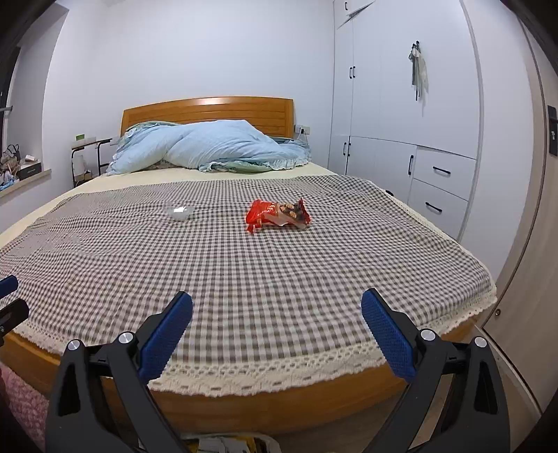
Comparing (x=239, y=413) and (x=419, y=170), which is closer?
(x=239, y=413)

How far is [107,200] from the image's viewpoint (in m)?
0.655

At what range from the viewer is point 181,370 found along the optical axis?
0.171 meters

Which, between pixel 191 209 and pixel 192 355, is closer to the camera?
pixel 192 355

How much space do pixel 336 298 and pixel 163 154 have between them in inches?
59.66

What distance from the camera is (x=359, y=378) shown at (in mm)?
209

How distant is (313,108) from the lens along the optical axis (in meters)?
1.968

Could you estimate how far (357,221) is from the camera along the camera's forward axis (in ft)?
1.677

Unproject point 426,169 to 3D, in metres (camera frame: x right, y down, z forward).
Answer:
(0.822, -0.341, 0.947)

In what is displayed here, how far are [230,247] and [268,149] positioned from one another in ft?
3.029

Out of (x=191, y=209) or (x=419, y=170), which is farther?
(x=419, y=170)

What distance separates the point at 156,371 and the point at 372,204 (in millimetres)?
704

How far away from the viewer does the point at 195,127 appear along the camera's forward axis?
50.19 inches

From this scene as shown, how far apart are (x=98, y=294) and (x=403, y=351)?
1.188 feet

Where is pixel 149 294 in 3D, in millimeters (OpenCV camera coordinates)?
(-180, 90, 255)

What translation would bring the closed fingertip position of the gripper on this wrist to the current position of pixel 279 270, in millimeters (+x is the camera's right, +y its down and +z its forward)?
(2, 26, 212)

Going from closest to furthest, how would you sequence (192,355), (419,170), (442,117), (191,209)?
(192,355) → (191,209) → (442,117) → (419,170)

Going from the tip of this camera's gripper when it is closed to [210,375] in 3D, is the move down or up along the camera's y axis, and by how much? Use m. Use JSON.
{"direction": "down", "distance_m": 0.110}

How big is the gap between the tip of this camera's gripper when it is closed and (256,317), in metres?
0.138

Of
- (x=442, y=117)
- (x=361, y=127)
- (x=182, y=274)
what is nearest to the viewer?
(x=182, y=274)

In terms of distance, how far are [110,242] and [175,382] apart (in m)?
0.370

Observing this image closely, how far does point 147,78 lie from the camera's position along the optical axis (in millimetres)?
1483

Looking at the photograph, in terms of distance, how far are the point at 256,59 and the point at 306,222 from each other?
82.76 inches

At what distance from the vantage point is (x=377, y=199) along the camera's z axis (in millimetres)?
681

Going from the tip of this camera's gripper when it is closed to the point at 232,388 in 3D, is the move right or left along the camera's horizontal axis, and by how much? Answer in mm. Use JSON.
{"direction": "left", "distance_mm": 47}

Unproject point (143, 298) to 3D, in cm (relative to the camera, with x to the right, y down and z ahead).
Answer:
(-18.6, 9.3, 24.6)

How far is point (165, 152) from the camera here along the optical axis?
1.310 metres
